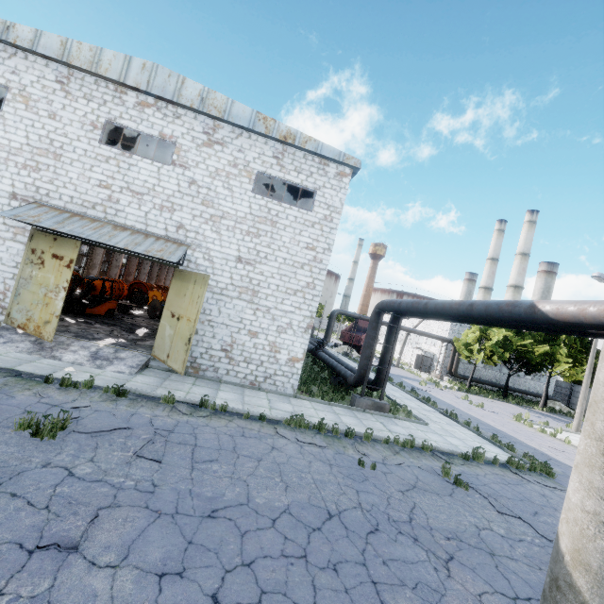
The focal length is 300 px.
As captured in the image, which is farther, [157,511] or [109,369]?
[109,369]

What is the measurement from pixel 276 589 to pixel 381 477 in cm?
481

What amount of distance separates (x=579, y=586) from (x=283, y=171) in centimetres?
1442

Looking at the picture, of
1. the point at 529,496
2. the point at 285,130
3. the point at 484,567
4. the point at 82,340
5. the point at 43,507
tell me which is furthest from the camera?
the point at 285,130

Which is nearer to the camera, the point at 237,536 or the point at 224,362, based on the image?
the point at 237,536

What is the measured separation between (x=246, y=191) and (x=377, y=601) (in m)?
13.5

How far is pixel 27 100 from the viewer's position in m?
12.0

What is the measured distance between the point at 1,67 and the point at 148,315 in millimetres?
15539

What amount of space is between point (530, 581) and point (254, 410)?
26.1 feet

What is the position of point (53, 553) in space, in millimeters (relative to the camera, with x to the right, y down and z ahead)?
(-3159, 3195, 3836)

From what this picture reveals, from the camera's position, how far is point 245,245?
13547mm

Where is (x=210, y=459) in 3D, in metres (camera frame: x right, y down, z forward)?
(-2.08, 3.59, 6.90)

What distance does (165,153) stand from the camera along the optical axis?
17.2 m

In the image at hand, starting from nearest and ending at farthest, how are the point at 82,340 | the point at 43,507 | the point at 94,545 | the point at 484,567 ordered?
the point at 94,545, the point at 43,507, the point at 484,567, the point at 82,340

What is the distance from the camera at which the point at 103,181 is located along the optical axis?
12492mm

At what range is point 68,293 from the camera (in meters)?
18.7

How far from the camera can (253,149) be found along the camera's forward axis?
13.6 metres

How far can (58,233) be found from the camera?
12219 millimetres

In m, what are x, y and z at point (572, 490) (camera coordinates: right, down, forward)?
(2.22, 1.55, 2.48)

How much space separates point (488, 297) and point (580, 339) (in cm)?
2881

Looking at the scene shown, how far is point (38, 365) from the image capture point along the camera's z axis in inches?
381

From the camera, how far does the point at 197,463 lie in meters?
6.58

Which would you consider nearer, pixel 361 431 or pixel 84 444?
pixel 84 444
